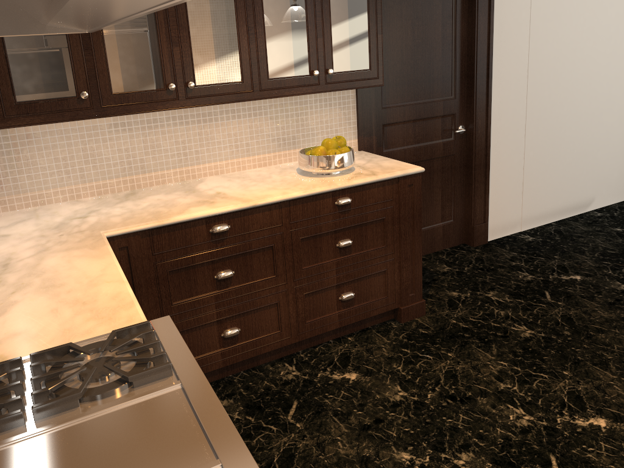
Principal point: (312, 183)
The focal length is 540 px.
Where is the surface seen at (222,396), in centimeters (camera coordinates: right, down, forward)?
(-43, 102, 258)

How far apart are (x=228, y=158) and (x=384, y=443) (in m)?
1.68

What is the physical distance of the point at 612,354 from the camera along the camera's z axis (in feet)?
8.90

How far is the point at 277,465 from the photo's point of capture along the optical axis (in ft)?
7.02

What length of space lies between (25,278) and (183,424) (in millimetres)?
1043

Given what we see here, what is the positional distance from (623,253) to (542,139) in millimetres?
1043

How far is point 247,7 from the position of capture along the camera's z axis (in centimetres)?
265

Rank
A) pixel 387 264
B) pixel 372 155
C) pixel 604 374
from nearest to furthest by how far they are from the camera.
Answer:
1. pixel 604 374
2. pixel 387 264
3. pixel 372 155

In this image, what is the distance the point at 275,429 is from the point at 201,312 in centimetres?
62

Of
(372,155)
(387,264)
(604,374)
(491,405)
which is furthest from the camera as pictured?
(372,155)

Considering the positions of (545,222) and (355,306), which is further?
(545,222)

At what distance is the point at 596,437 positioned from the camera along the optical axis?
2.18 metres

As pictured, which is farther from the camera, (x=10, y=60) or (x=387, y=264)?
(x=387, y=264)

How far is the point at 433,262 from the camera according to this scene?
3.93 meters

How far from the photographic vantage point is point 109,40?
2392 mm

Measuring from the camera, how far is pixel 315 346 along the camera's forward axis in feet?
9.68

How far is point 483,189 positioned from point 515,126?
55 centimetres

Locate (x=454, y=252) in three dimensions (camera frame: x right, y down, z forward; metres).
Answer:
(1.08, 0.53, 4.08)

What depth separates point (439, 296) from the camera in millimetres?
3419

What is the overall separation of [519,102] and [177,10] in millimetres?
2737

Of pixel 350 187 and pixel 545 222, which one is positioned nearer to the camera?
pixel 350 187

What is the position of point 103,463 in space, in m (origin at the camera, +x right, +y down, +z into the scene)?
(-0.38, 0.51, 0.97)

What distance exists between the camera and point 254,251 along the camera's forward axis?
2.61 metres
